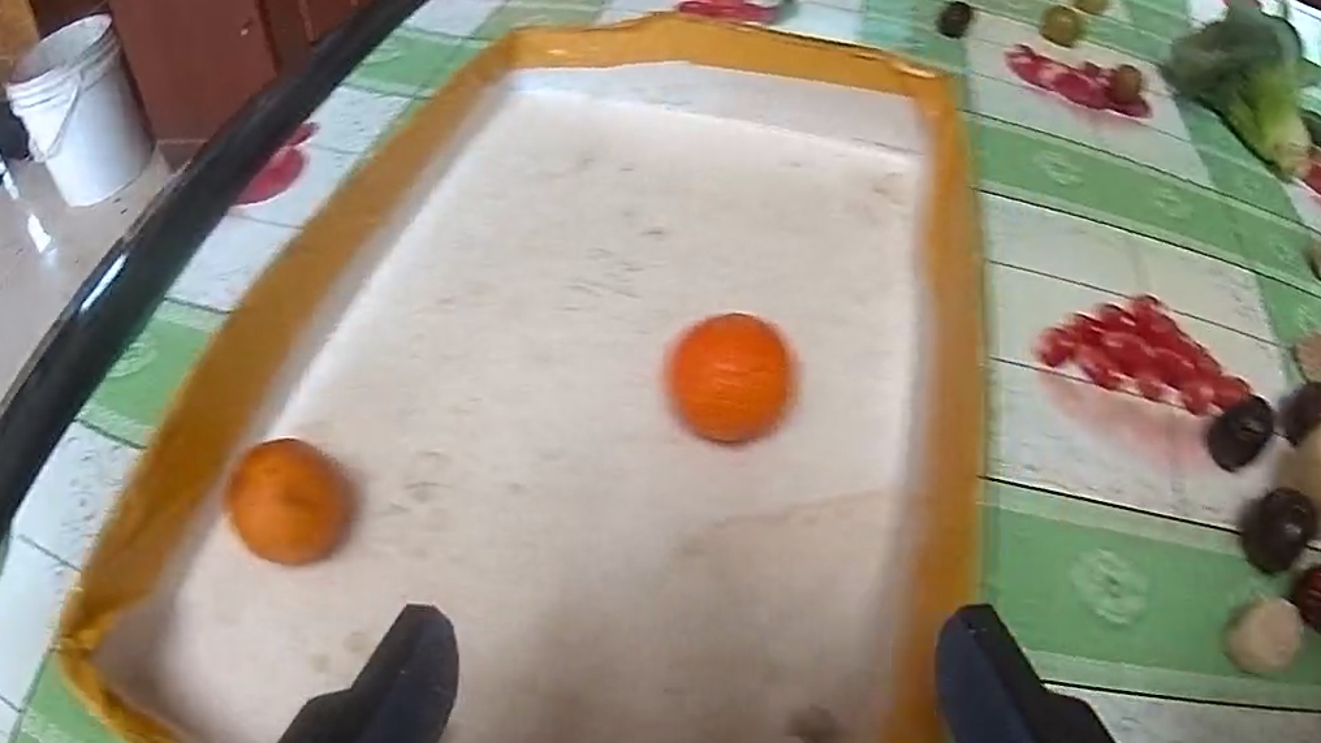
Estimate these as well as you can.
Measured from the camera, the brighter orange located at (729, 378) is 0.21 meters away.
The estimated width of the brighter orange located at (729, 378) is 0.04 meters.
The brighter orange located at (729, 378) and the paler orange located at (290, 501) sit about 0.11 meters from each other.
